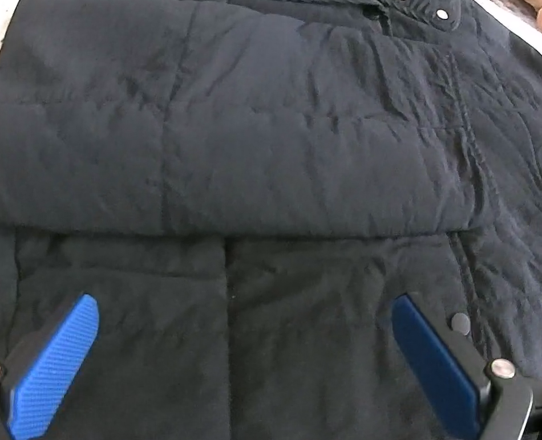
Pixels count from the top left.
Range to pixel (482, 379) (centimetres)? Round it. That's 7cm.
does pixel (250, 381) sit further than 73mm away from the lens Yep
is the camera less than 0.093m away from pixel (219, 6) Nope
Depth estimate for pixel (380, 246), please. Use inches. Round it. 7in from the camera.
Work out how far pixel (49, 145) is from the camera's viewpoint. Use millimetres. It's about 154mm away.
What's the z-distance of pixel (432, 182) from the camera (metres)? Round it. Its depth is about 0.20m.
